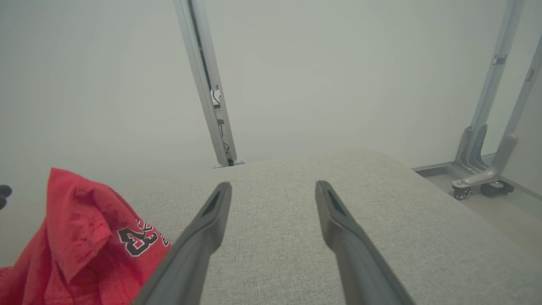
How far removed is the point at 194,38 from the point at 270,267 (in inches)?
25.05

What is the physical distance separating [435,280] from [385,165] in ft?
0.798

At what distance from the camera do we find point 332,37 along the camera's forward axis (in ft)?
2.033

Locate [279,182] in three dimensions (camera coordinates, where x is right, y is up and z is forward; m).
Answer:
(0.015, -0.023, 0.364)

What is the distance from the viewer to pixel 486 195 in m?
0.785

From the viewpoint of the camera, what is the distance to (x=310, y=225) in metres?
0.263

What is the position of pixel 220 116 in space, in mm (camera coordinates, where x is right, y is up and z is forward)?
(-167, 176, 695)

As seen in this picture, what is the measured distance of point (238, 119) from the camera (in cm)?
70.5

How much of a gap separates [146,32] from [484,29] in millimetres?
1064

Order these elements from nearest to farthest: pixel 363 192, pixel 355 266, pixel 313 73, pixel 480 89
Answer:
1. pixel 355 266
2. pixel 363 192
3. pixel 313 73
4. pixel 480 89

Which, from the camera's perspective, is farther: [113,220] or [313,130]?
[313,130]

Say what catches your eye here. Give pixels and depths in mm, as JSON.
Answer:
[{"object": "garment", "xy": [84, 246], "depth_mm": 145}]

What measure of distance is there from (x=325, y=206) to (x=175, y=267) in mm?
59

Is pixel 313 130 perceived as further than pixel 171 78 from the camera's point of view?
Yes

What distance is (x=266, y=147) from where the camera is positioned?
763 mm

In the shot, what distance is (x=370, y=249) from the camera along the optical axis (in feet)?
0.221

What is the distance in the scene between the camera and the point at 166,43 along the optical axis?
0.575 m

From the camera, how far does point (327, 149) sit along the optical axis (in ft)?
2.589
